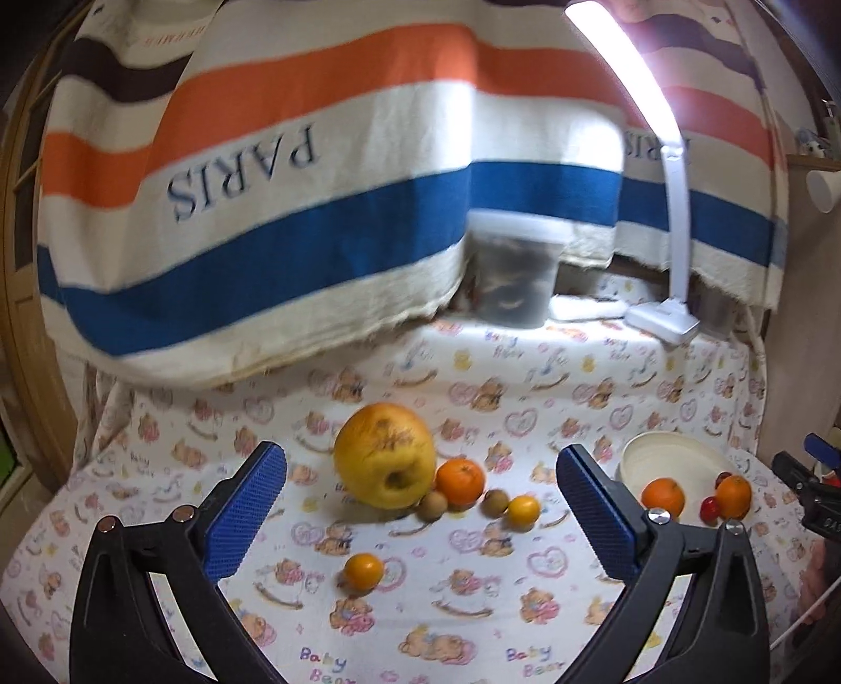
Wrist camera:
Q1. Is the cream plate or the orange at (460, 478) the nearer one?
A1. The orange.

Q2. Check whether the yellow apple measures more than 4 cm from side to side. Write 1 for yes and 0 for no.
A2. 1

